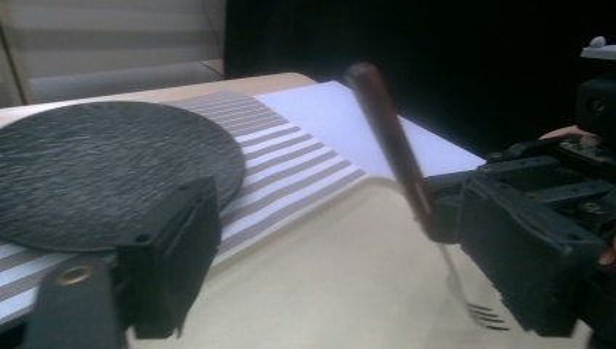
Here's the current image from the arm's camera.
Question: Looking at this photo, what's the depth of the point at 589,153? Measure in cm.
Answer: 17.0 cm

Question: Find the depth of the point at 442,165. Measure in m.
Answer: 0.443 m

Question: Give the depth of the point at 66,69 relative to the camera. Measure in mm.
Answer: 1240 mm

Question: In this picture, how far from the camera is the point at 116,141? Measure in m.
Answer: 0.312 m

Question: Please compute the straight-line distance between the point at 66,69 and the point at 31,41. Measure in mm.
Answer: 134 mm

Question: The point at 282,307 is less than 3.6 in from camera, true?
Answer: no

